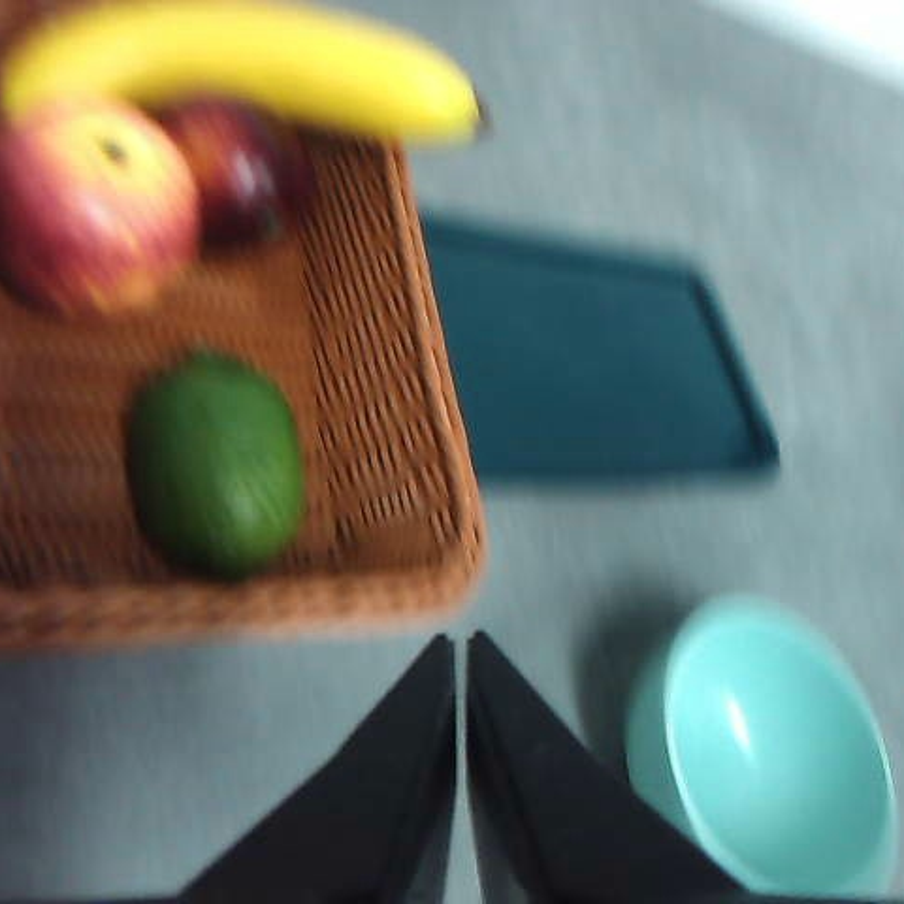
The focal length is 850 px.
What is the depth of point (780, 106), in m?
0.78
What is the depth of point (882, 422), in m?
0.61
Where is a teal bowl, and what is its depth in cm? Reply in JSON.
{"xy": [763, 741], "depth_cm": 39.9}
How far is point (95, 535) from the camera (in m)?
0.30
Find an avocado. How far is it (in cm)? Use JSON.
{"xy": [217, 464], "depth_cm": 27.3}
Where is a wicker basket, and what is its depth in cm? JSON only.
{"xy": [394, 339], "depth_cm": 35.0}
